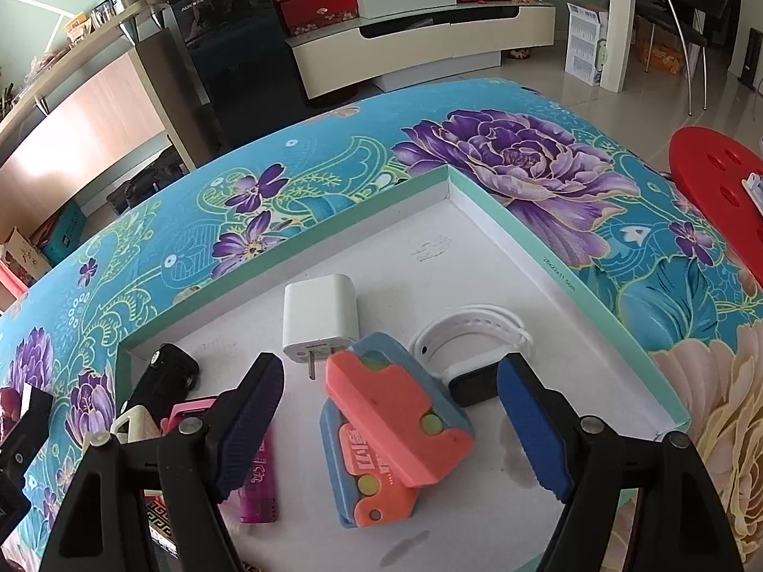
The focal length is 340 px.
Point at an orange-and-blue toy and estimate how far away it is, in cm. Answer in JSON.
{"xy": [390, 432], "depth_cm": 12.4}
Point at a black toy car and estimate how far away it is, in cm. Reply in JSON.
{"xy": [168, 378], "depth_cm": 17.6}
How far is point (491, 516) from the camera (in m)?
0.125
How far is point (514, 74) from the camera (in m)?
1.333
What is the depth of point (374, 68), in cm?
115.2
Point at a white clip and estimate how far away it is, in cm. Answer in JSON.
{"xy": [135, 427], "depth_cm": 13.5}
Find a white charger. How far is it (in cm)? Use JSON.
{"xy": [321, 312], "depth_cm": 18.1}
